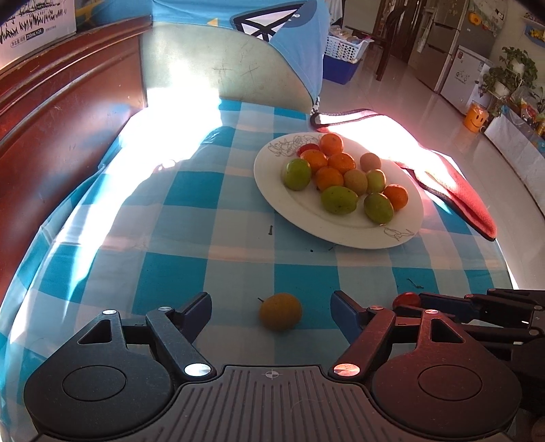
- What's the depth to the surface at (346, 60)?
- 136.6cm
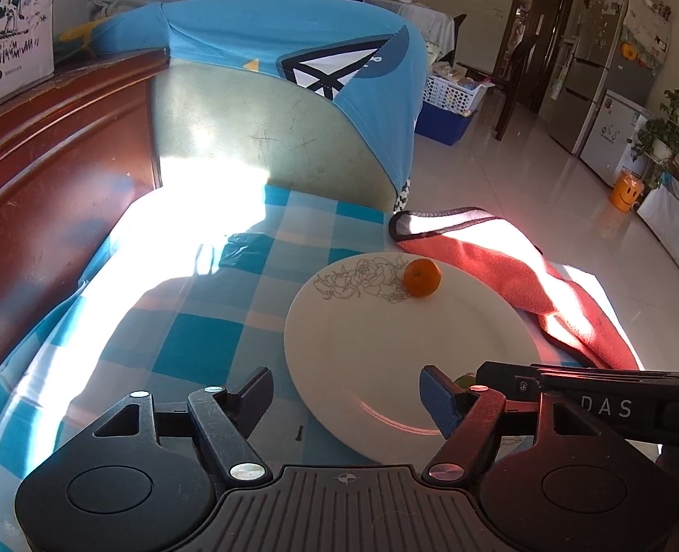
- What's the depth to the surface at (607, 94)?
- 182.2cm
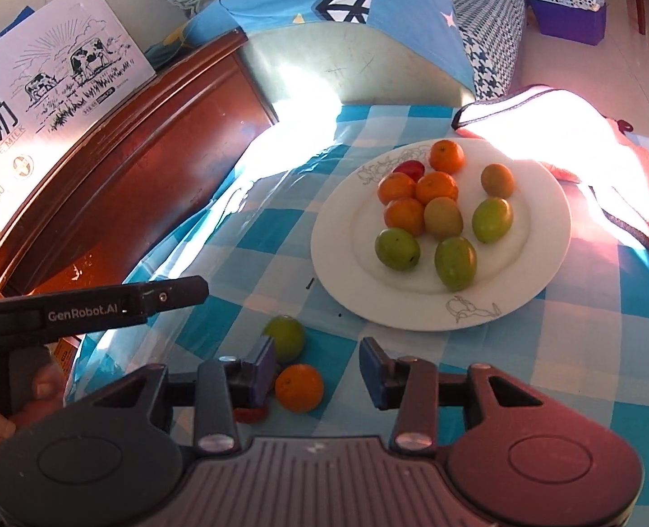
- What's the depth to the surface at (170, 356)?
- 27.7cm
